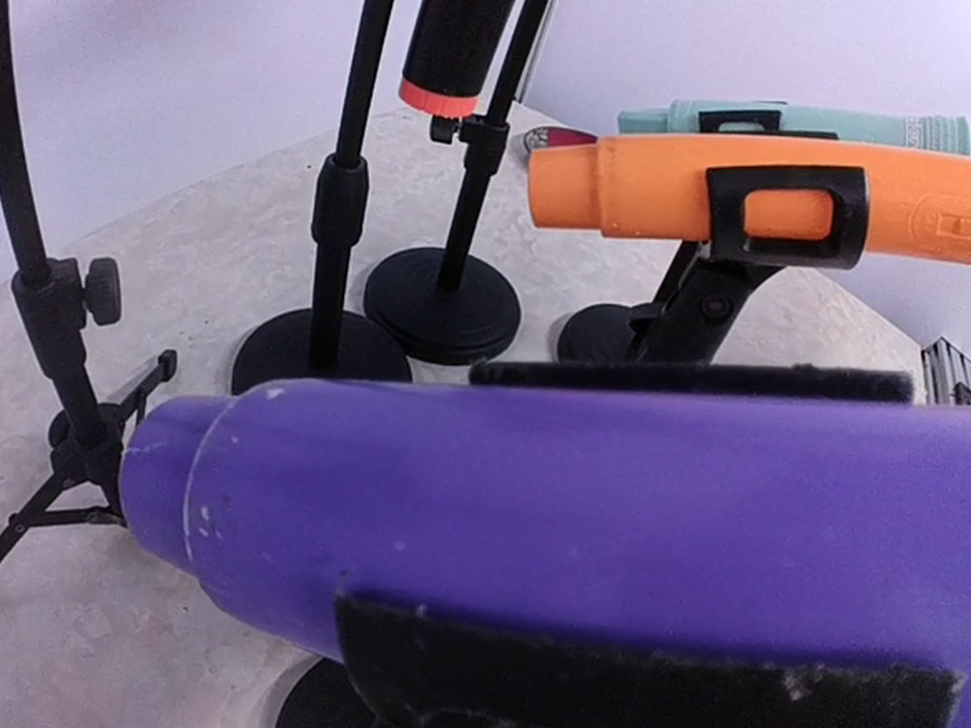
Q: In 'the orange microphone seen at (940, 206) is ___ the camera than the mint-green microphone seen at (943, 133)', which phrase, farther from or closer to, would make the sentence right?
A: closer to
Q: In 'the mint-green microphone seen at (943, 133) is ___ the camera than the orange microphone seen at (940, 206)', which phrase, closer to or farther from, would make the sentence right?
A: farther from
